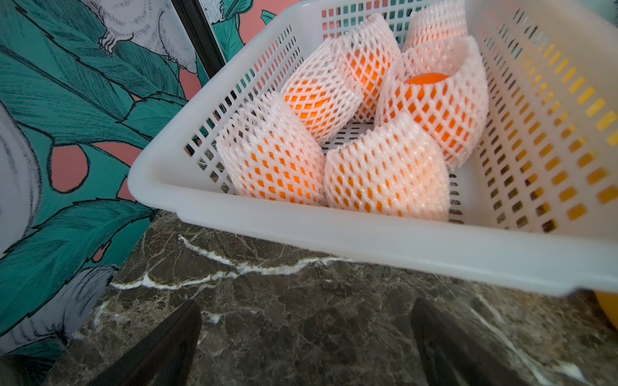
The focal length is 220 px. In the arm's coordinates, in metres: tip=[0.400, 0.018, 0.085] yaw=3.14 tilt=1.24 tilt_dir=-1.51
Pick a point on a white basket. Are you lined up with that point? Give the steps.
White basket: at (367, 240)
Going straight down, the gripper lands at: (324, 345)
Gap right in the image ≈ 0.029 m
Gap up in the image ≈ 0.008 m
Image right, in the arm's axes = (cos(yaw), sin(yaw)) = (cos(3.14), sin(3.14)) = (-1.000, 0.002)
Image up, in the arm's axes = (-sin(yaw), cos(yaw)) = (-0.002, -1.000)
Move = gap right × image right + gap up × image up = 0.029 × (-1.000, 0.002) + 0.008 × (-0.002, -1.000) = (-0.029, -0.008) m
Target = tip + move = (0.400, 0.018) + (-0.029, -0.008) = (0.371, 0.010) m
Length of the move = √((-0.029)² + (-0.008)²) = 0.030 m
Lined up (within 0.02 m)? 0.030 ≥ 0.02, so no
